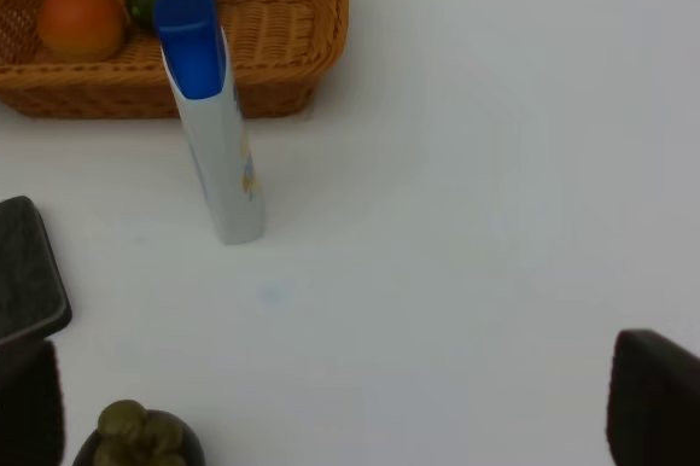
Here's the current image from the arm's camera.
How far forward is the white bottle at pixel (194, 48), measured from the fingertips along where the gripper points, in mm? Answer in a sentence.

Only counting the approach direction, the white bottle at pixel (194, 48) is forward of the fingertip plane by 258mm.

how far left or right do the fingers have to go to be in line with the white bottle at pixel (194, 48)
(Unit: mm) Answer in a sentence.

The horizontal offset in the image from the tool tip to the white bottle at pixel (194, 48) is 54mm to the left.

